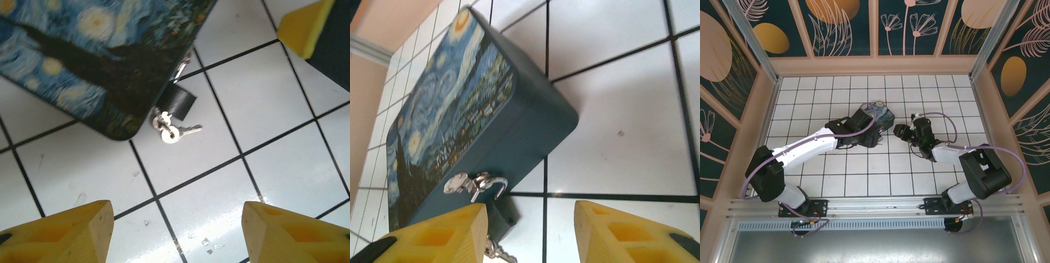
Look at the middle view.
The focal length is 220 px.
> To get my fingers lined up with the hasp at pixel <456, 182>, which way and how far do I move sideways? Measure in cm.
Left by 4.9 centimetres
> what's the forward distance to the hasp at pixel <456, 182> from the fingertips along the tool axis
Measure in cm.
5.0 centimetres
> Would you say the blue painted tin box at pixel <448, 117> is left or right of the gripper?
Left
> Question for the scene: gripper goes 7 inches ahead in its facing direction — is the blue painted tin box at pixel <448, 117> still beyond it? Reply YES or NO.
NO
